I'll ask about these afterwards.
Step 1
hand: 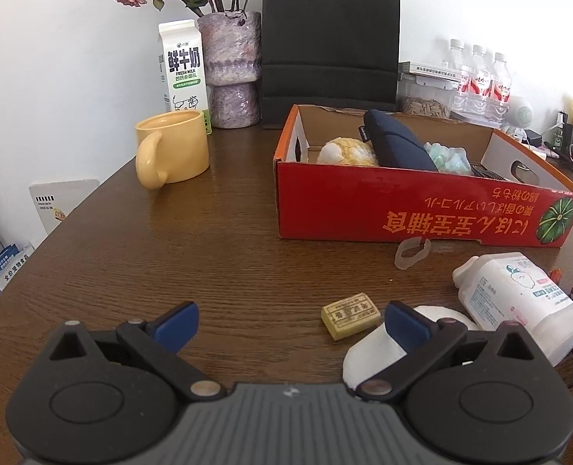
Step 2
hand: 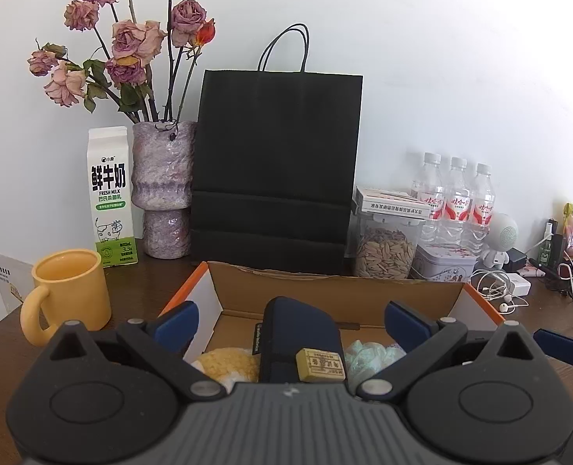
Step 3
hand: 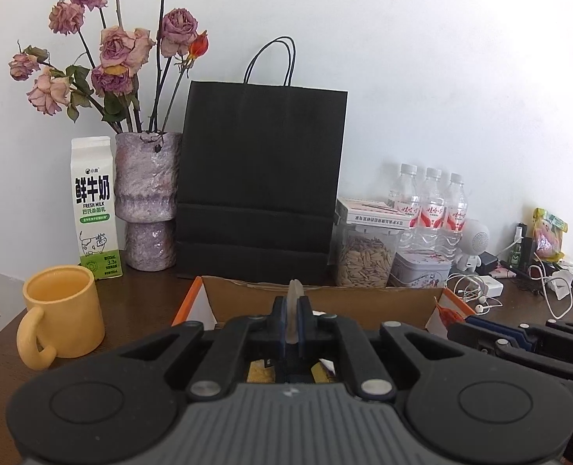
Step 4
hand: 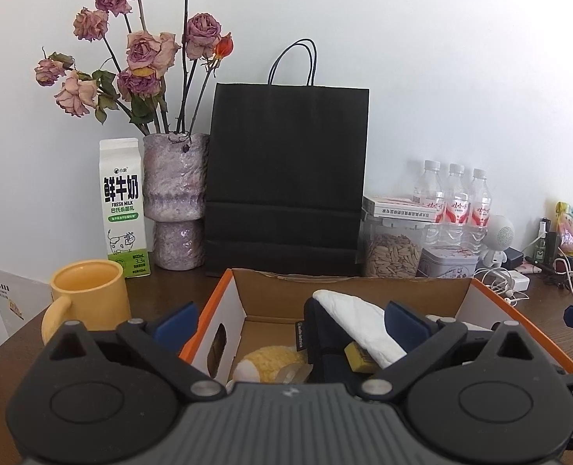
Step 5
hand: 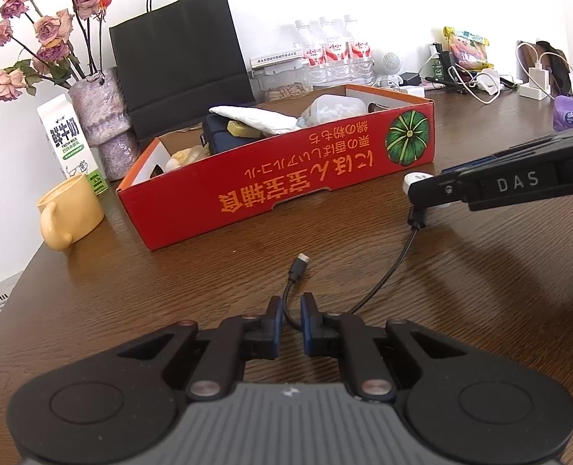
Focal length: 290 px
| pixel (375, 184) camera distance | 0.284 m. |
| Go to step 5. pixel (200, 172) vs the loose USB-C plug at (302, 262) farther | Pixel (200, 172). |
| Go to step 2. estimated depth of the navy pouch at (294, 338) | 0.201 m. |
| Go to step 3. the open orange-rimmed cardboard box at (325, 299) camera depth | 0.348 m. |
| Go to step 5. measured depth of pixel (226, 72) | 0.508 m. |
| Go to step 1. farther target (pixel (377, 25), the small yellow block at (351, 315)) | Pixel (377, 25). |
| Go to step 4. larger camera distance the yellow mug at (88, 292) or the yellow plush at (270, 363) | The yellow mug. |
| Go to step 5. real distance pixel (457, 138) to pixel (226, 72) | 0.435 m. |
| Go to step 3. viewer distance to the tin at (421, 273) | 0.481 m. |
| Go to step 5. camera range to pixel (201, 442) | 0.042 m. |
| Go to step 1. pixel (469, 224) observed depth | 0.221 m. |
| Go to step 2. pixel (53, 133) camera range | 0.543 m. |
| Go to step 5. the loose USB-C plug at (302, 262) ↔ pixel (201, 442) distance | 0.158 m. |
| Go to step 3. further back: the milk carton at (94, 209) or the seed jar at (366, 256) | The seed jar. |
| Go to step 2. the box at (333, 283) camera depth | 0.328 m. |
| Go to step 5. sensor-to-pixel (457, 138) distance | 0.350 m. |
